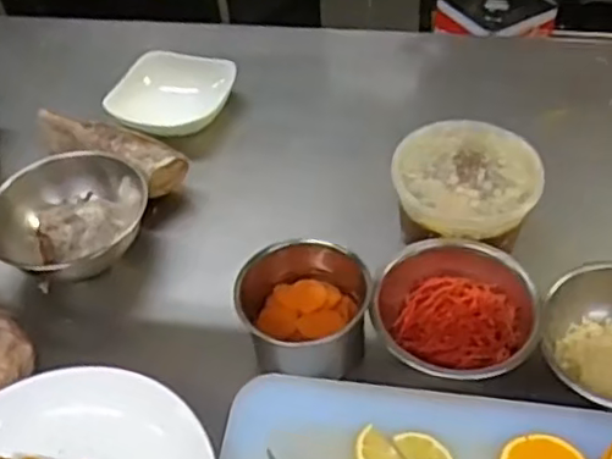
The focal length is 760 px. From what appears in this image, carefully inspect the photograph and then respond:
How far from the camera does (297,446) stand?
2.034ft

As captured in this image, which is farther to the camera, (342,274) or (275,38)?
(275,38)

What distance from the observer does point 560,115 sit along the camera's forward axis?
970mm

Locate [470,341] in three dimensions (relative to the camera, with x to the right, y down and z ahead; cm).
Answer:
(15.0, 10.1, 69.0)

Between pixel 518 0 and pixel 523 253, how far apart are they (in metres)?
1.505

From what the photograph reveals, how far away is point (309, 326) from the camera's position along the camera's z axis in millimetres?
708

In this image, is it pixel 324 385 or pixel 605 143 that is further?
pixel 605 143

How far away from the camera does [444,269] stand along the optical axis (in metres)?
0.751

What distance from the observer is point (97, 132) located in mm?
895

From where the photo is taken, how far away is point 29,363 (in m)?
0.716

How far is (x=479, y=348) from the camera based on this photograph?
682 millimetres

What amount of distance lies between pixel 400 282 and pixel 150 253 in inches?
11.37

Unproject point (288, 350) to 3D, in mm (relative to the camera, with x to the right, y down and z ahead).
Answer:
(-15, 109, 681)

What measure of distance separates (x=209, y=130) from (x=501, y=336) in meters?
0.468

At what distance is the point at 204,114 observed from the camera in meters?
0.976

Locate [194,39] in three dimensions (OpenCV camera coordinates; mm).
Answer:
(-189, -324, 1282)

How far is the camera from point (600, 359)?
688 millimetres

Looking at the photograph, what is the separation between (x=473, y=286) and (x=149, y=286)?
1.135 feet

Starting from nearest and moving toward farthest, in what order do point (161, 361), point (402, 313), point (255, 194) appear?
point (402, 313) → point (161, 361) → point (255, 194)

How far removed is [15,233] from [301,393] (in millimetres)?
376

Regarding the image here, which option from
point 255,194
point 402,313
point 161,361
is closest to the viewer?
point 402,313

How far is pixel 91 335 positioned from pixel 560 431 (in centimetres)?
46.9

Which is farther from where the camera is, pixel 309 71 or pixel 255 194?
pixel 309 71
